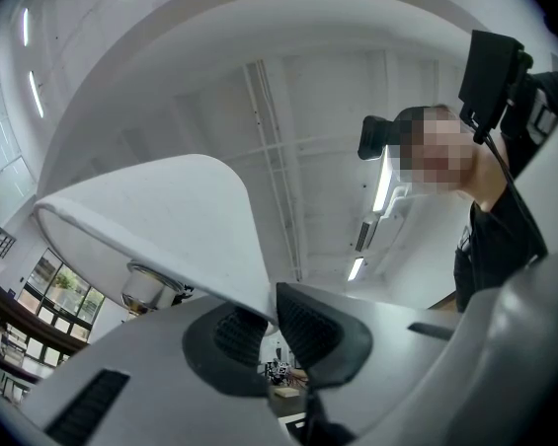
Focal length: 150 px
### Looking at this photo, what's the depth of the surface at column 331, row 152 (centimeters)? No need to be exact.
211 cm

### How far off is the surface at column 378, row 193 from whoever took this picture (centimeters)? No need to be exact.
195 cm

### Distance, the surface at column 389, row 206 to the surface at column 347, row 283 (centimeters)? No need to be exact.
361 cm

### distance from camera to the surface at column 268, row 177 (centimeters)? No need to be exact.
248 cm

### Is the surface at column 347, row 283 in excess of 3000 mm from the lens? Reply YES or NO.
YES

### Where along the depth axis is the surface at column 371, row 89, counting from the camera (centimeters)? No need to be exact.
142 cm

